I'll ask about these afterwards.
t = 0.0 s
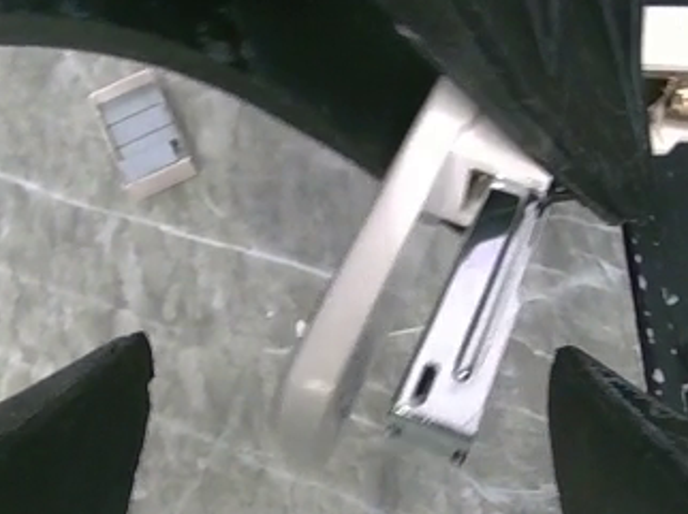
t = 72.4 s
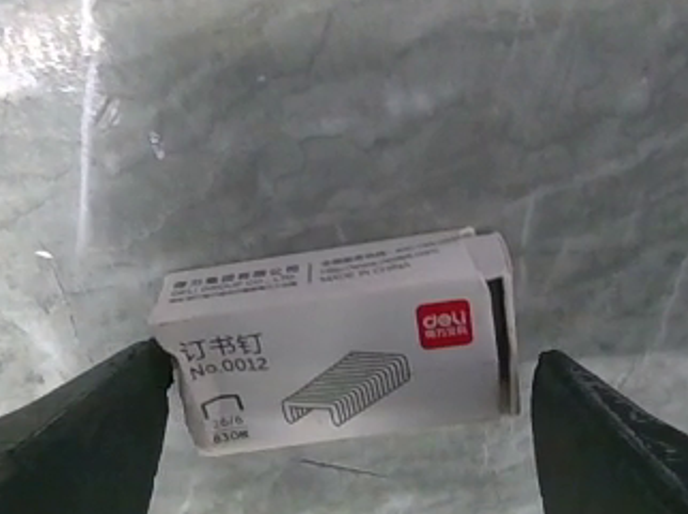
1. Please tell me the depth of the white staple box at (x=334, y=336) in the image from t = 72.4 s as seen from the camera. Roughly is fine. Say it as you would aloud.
Thirteen centimetres.
